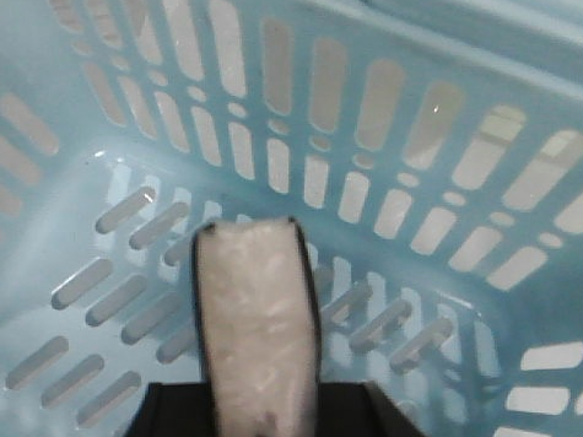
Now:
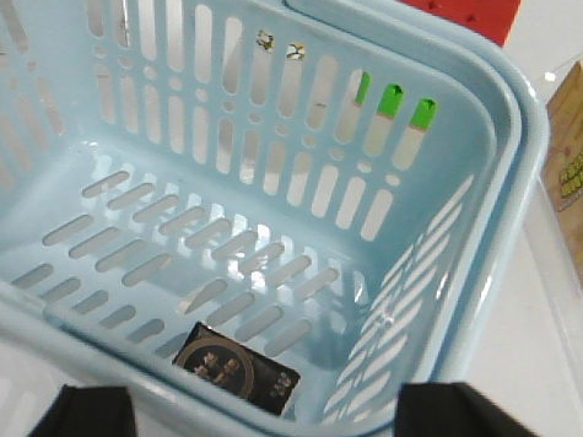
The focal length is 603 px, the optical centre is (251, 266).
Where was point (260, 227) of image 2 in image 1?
[337, 262]
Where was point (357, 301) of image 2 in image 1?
[483, 371]
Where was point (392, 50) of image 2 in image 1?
[579, 78]
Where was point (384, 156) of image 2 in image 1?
[541, 212]
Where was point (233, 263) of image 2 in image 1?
hidden
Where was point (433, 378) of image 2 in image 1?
out of view
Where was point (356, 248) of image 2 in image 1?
[479, 293]
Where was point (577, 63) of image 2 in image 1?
out of view
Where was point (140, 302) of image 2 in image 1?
hidden
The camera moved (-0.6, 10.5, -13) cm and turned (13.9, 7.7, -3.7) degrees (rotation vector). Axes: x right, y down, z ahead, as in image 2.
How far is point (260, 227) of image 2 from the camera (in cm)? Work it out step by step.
Same point in image 1: (337, 262)
Lens distortion: small
With the camera's turn undone = (337, 262) rotated by (-13.9, -7.7, 3.7) degrees = (252, 413)
Parallax in y = 413 − 227 = 186 px
Pixels from centre = 413 − 266 = 147 px
Depth = (focal length × move down − pixels from centre × move ahead) / parallax = (603 × 10.5 − 147 × (-13)) / 186 = (6331.5 − (-1911)) / 186 = 8242.5 / 186 = 44.3 cm
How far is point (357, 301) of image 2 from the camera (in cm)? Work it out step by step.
Same point in image 1: (483, 371)
Lens distortion: small
With the camera's turn undone = (483, 371) rotated by (-13.9, -7.7, 3.7) degrees = (396, 537)
Parallax in y = 537 − 301 = 236 px
Pixels from centre = 537 − 266 = 271 px
Depth = (focal length × move down − pixels from centre × move ahead) / parallax = (603 × 10.5 − 271 × (-13)) / 236 = (6331.5 − (-3523)) / 236 = 9854.5 / 236 = 41.8 cm
